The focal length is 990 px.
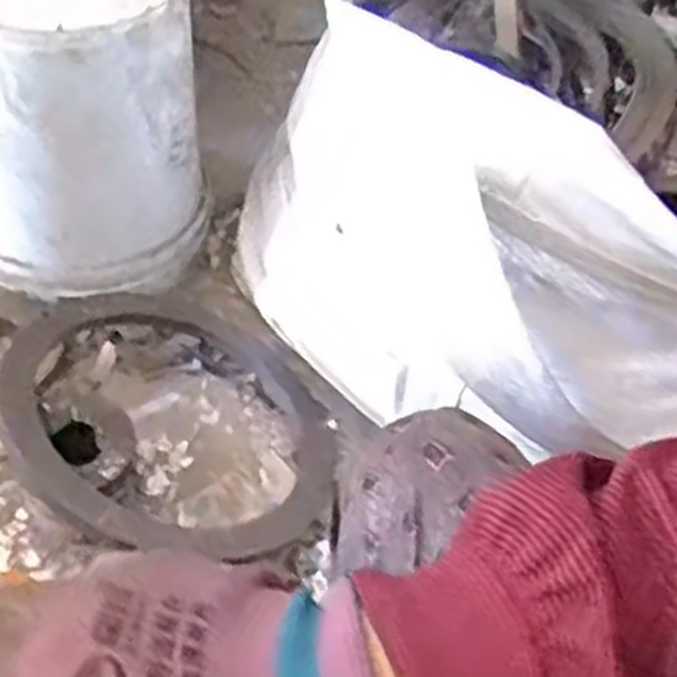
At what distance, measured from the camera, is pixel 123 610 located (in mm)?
276

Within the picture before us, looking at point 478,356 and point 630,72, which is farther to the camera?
point 630,72

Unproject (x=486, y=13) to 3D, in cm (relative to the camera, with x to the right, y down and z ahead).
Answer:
(14.8, -32.5, 97.1)

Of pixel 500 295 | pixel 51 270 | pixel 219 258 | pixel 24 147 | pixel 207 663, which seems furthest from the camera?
pixel 219 258

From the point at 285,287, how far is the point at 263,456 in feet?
0.63

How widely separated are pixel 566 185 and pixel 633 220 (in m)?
0.05

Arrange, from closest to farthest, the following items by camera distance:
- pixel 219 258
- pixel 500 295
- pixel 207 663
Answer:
pixel 207 663
pixel 500 295
pixel 219 258

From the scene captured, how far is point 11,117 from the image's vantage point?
98.4 cm

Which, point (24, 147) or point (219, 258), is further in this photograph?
point (219, 258)

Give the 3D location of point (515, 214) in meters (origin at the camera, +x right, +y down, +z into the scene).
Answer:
(0.131, -0.092, 0.727)

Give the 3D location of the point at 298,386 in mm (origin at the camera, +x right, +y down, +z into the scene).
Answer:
(-45, 53, 1117)

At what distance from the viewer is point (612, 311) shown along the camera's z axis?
761 mm

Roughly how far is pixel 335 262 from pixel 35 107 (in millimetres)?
340

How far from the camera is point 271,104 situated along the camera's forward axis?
1499 mm

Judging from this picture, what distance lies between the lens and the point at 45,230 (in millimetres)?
1085

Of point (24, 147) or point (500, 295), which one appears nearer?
point (500, 295)

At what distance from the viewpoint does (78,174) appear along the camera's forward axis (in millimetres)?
1053

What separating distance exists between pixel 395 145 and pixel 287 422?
1.202 ft

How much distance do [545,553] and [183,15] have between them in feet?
2.75

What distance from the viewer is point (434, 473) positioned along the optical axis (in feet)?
1.74

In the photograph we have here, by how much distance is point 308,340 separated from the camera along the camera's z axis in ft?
3.64

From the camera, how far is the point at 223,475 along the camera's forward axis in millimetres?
1051

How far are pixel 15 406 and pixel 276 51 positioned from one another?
86.5 centimetres
